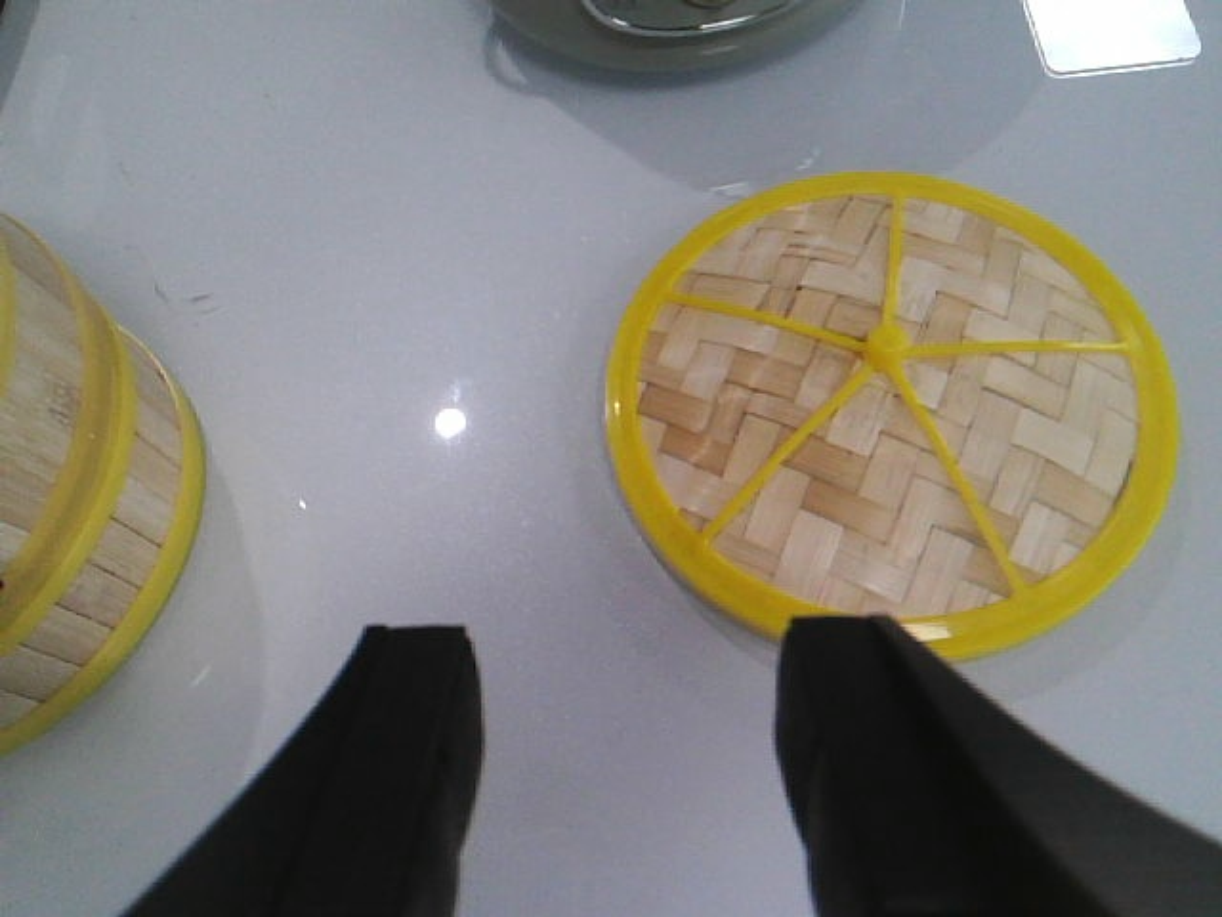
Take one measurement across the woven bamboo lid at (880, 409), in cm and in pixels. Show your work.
Physical span: about 21.8 cm
Endpoints: (610, 378), (1175, 444)
Apparent span = sqrt((1175 - 610)^2 + (444 - 378)^2) = 569 px
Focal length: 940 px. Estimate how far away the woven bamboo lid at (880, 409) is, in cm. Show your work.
Distance = focal length * physical span / apparent span = 940 * 21.8 / 569 = 36.0 cm
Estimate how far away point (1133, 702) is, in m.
0.338
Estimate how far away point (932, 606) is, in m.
0.338
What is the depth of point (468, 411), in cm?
42.3
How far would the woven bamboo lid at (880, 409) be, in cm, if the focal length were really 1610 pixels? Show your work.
Distance = focal length * physical span / apparent span = 1610 * 21.8 / 569 = 61.7 cm
